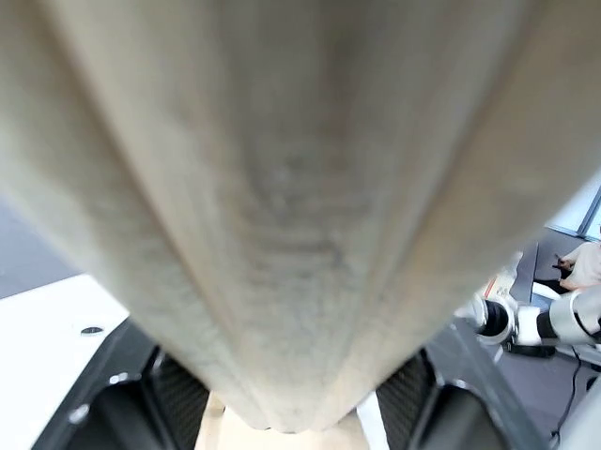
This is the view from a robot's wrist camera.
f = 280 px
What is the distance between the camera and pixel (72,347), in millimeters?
Depth: 374 mm.

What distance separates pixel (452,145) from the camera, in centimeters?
It's about 4 cm away.

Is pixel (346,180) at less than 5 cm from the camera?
yes

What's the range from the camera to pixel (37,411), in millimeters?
Estimated at 287 mm.

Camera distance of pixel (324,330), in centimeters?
I'd say 5 cm.

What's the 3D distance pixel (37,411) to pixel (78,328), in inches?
5 in

